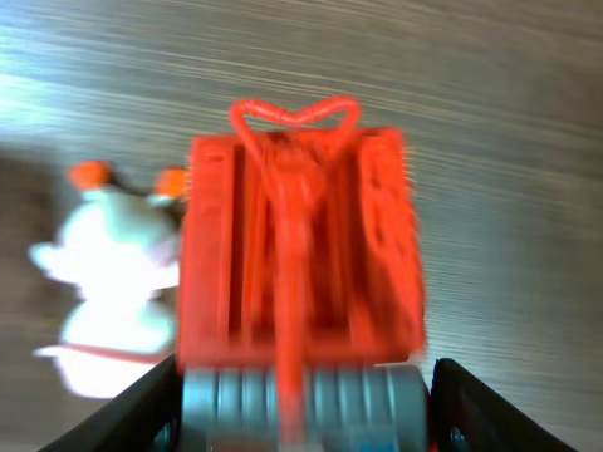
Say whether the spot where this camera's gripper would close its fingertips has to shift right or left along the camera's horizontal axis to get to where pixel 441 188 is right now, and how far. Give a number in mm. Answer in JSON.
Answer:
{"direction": "right", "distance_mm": 78}

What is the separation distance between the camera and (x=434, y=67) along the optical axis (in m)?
0.22

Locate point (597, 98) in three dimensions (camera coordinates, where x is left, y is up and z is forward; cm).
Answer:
(-16.9, 7.3, 22.4)

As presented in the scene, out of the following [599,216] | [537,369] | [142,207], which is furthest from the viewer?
[537,369]

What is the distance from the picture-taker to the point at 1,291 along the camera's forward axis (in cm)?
24.7

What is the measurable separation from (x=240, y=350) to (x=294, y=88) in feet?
0.56

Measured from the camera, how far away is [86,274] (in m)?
0.20

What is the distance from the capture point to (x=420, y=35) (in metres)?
0.21

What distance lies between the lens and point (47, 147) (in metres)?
0.23

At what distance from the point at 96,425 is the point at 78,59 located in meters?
0.21

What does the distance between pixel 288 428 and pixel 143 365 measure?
16.5 centimetres

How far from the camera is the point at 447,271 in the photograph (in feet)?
0.82

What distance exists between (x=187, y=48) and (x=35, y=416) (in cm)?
25.0

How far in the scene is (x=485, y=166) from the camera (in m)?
0.23

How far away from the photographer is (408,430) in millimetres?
75

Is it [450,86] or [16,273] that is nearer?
[450,86]

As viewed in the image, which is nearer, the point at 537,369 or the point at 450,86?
the point at 450,86

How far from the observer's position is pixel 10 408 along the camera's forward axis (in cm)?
26.7

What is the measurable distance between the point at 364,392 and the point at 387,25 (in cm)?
19.6

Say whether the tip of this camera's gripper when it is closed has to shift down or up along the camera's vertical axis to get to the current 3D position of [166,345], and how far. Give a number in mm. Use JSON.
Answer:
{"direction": "down", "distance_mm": 30}

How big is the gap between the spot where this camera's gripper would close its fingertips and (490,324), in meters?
0.20

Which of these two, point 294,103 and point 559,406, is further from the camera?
point 559,406

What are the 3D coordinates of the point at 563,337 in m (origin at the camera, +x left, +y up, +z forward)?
(-0.174, -0.074, 0.262)

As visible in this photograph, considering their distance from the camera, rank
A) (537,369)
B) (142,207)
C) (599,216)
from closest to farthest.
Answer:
1. (142,207)
2. (599,216)
3. (537,369)

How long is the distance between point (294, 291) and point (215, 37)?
7.10 inches

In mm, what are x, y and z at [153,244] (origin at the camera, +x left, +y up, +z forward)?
(73, -9, 206)

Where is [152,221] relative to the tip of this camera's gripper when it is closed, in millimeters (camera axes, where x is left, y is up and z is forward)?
(79, 37, 116)
